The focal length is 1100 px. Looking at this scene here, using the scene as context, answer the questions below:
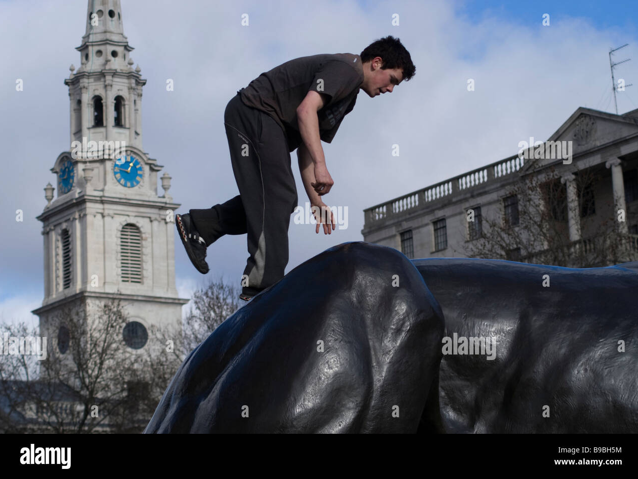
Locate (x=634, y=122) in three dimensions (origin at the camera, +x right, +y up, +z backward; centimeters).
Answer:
(1611, 597, -5603)

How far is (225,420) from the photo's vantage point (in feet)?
11.4

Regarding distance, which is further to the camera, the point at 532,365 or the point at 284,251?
the point at 284,251

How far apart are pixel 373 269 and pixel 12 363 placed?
60525 mm

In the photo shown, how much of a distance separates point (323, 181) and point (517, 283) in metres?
1.14

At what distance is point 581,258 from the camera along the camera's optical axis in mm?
32174

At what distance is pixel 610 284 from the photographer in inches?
164

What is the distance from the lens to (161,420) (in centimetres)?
389

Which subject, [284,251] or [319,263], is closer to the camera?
[319,263]

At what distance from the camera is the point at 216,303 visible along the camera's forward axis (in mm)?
54697

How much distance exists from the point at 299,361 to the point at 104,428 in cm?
7297

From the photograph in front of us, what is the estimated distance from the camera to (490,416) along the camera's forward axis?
3.85 m

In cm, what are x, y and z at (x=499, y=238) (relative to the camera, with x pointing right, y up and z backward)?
(694, 5, -4227)

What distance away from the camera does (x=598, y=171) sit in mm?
57598

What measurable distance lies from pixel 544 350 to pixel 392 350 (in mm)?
685

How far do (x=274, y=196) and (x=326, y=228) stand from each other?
359mm

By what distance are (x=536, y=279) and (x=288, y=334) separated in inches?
43.4

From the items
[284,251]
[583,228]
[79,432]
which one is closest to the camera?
[284,251]

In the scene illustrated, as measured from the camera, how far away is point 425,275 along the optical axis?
4077 mm

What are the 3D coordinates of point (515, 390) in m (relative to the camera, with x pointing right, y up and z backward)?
(0.69, -0.53, -3.87)

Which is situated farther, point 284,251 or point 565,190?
point 565,190

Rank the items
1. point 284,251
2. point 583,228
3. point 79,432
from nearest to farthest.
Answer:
point 284,251 → point 583,228 → point 79,432

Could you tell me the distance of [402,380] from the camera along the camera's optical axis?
3552 mm
